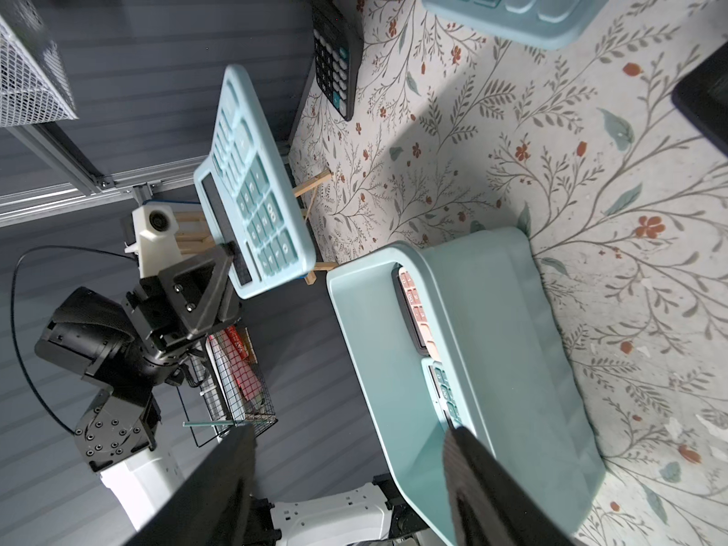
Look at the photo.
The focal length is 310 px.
- What's the depth of the surface at (329, 35) in this frame in cm?
= 42.9
- How much distance separates the camera from the pale mint storage box located at (495, 355) in cm?
= 24.8
- What's the distance between the surface at (65, 437) and the pale mint storage box located at (495, 355) in cm?
= 84.7
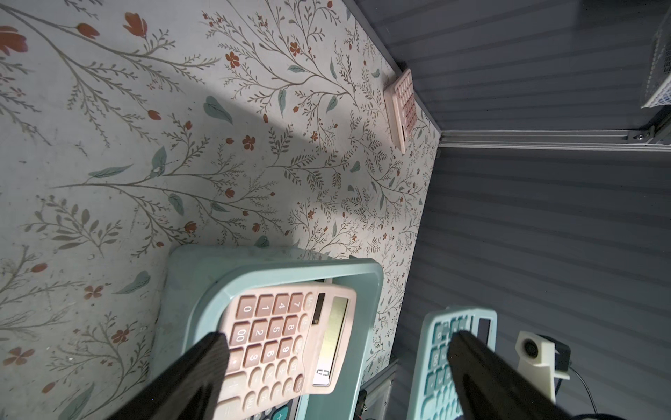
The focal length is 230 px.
- What's the depth of the pink calculator located at (291, 334) in this frame in cm?
= 22.6
- How much distance separates the camera from the surface at (601, 232) in cm?
= 55.4
- What's the distance between the pink calculator located at (291, 334) and the surface at (320, 85) in cm?
= 30.8
